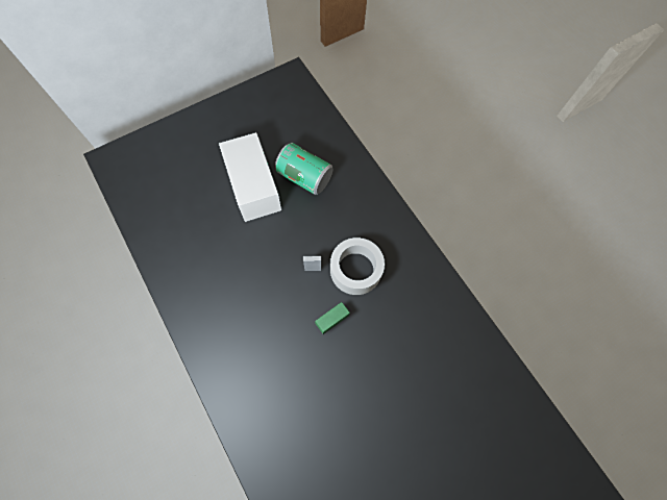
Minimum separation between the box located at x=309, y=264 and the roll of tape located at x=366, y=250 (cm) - 2 cm
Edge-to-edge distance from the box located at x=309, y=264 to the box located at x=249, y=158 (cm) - 14 cm
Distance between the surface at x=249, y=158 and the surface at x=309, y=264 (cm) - 26 cm
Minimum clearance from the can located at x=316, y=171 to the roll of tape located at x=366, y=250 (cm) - 13 cm
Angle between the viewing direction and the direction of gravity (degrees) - 21°
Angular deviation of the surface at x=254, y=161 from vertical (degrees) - 90°
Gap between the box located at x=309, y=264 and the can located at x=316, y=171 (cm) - 16 cm
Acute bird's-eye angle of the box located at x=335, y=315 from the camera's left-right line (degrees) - 36°
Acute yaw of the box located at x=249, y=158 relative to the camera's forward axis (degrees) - 23°
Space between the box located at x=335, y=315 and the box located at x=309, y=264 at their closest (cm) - 9 cm
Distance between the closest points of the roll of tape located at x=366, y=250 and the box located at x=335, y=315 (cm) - 3 cm
